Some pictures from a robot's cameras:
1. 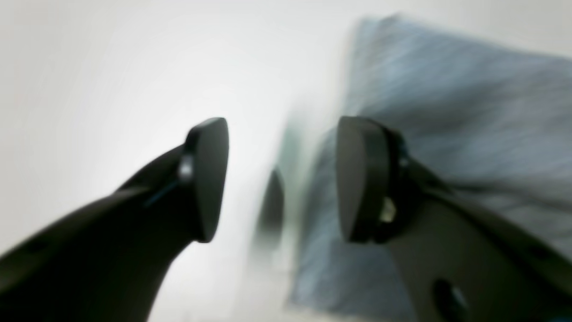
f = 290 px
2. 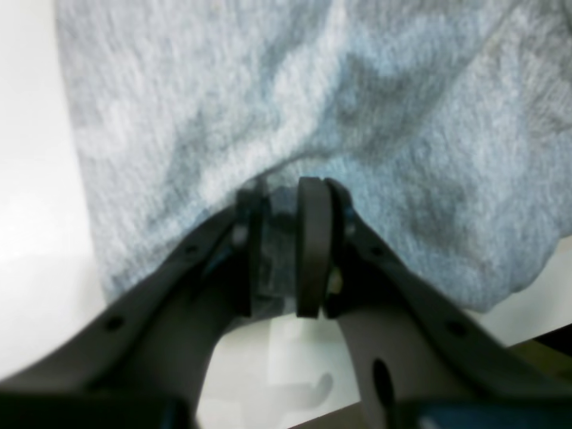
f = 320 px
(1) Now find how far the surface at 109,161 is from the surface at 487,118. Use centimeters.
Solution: 13.9 cm.
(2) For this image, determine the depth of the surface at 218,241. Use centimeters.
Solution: 8.8 cm.
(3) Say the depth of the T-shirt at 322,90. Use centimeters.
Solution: 11.1 cm.
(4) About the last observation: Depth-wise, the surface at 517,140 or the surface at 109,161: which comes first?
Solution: The surface at 109,161.
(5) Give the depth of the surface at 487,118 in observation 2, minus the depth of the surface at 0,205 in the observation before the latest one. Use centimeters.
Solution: -6.9 cm.
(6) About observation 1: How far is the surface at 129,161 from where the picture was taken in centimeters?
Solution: 19.4 cm.
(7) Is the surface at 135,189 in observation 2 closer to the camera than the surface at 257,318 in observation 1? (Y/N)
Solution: Y.
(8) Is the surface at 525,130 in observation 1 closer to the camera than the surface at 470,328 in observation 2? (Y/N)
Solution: N.
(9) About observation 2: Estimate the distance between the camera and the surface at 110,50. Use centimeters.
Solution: 9.1 cm.
